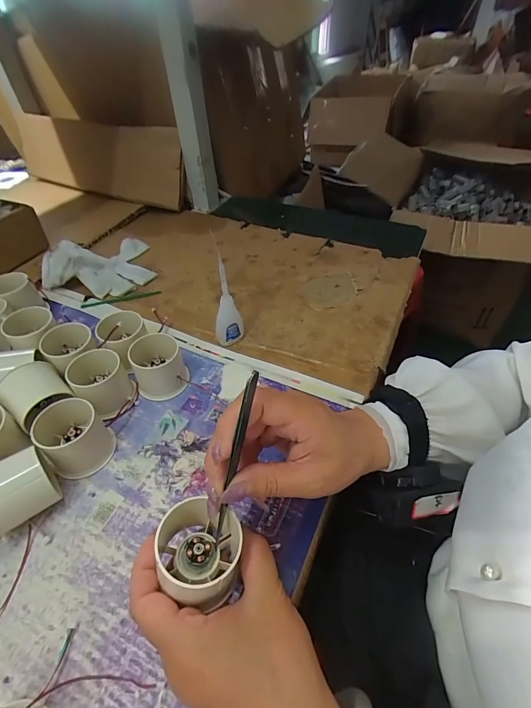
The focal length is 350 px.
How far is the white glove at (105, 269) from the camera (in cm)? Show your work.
Endpoints: (41, 277), (156, 274)
Physical size ≈ 17.1 cm
Size in the image = √((156 - 41)² + (277 - 274)²) = 115 px
Depth = focal length × physical size / size in the image = 350 × 17.1 / 115 = 52.0 cm
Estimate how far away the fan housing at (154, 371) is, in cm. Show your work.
Endpoints: (147, 334), (169, 399)
Physical size ≈ 7.4 cm
Size in the image = √((169 - 147)² + (399 - 334)²) = 69 px
Depth = focal length × physical size / size in the image = 350 × 7.4 / 69 = 37.5 cm
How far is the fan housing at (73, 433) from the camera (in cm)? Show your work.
Endpoints: (48, 406), (98, 471)
Physical size ≈ 7.6 cm
Size in the image = √((98 - 48)² + (471 - 406)²) = 82 px
Depth = focal length × physical size / size in the image = 350 × 7.6 / 82 = 32.4 cm
